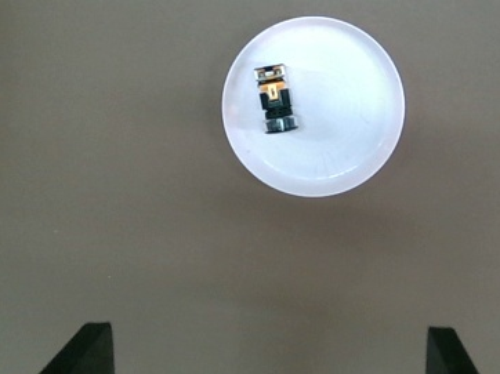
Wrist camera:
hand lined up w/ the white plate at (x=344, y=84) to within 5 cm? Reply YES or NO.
NO
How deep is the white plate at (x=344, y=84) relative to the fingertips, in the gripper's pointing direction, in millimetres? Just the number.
392
